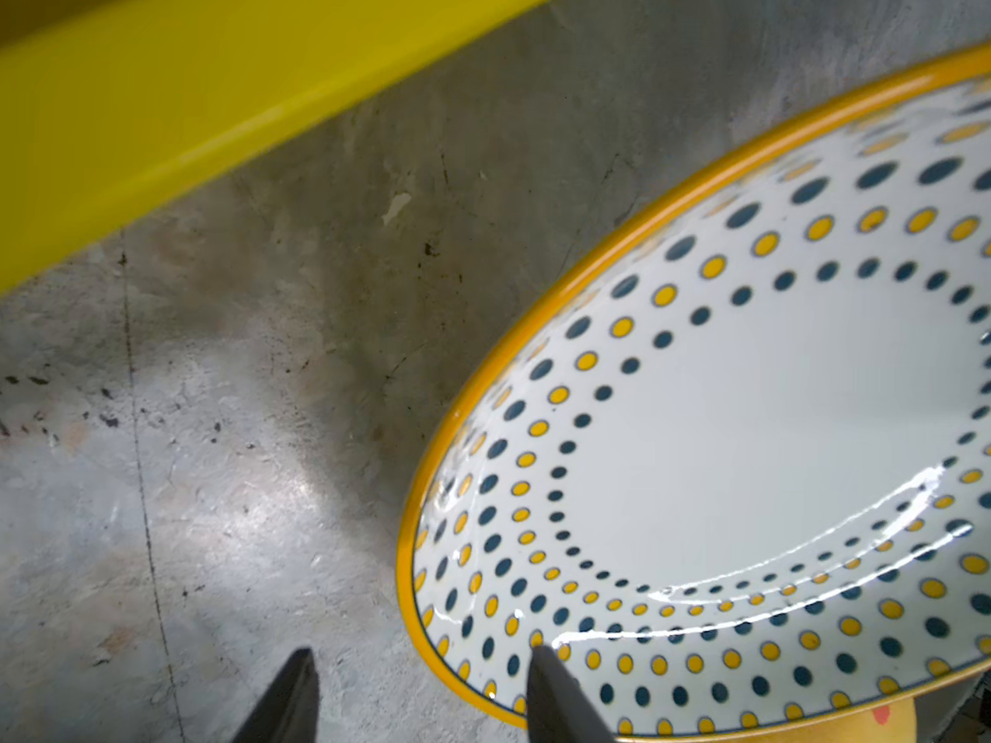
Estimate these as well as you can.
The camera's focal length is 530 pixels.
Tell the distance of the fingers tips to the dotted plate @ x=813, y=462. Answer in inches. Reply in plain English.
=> It's 5.4 in.
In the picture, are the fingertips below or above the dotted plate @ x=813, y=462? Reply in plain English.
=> In the picture, the fingertips are below the dotted plate @ x=813, y=462.
